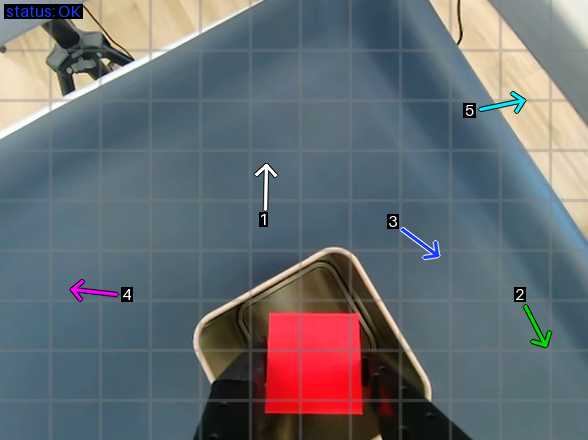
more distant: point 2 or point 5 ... point 5
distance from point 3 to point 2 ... 8.8cm
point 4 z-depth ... 18.5cm
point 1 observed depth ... 19.1cm
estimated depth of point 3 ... 18.3cm
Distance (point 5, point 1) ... 91.0cm
